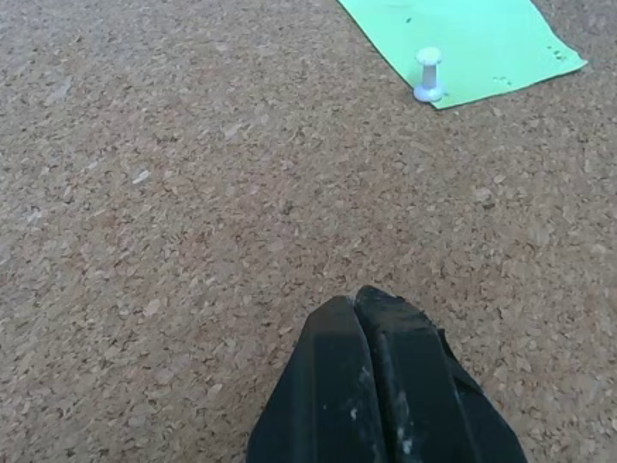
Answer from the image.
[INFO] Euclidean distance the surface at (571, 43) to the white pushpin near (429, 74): 5.6 cm
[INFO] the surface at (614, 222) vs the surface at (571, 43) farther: the surface at (571, 43)
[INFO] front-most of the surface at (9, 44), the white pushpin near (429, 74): the white pushpin near (429, 74)
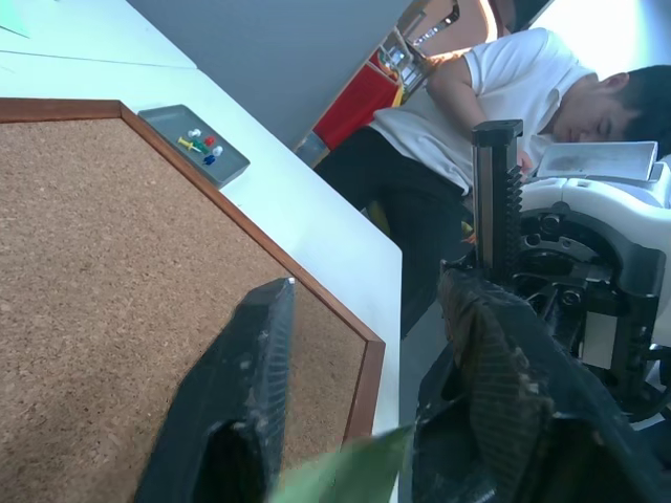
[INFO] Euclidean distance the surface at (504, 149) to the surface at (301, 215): 36.2 cm
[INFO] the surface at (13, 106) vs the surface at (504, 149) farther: the surface at (13, 106)
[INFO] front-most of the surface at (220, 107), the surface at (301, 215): the surface at (301, 215)
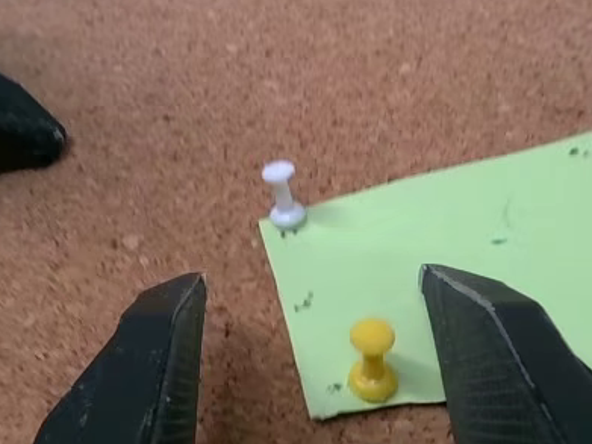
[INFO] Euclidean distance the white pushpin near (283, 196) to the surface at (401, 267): 2.8 cm
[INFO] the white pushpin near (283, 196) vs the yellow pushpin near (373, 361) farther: the white pushpin
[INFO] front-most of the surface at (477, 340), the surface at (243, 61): the surface at (477, 340)
